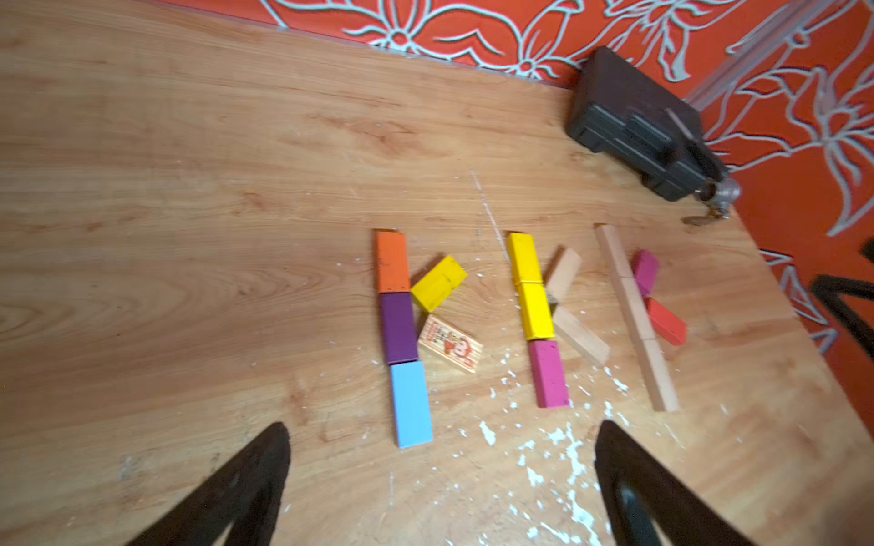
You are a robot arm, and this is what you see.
- How far from the camera would you say the light blue block at x=411, y=404 is in inches? Format: JSON
- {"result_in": 10.1}
- Does the light blue block at x=411, y=404 appear on the left or right relative to the tool tip? Format: JSON
- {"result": "left"}
- teleop check: sideways distance from claw to the printed block at x=450, y=344 in inches? Format: JSON Positive means left.
- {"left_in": -0.3}
- Tell me the along-axis distance from the gripper's tips to the printed block at x=450, y=344. Report lengths in inches. Format: JSON
- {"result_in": 6.4}
- how far ahead of the gripper tips is the yellow block at x=438, y=282 along its axis
Report lengths in inches. Format: JSON
- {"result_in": 8.2}
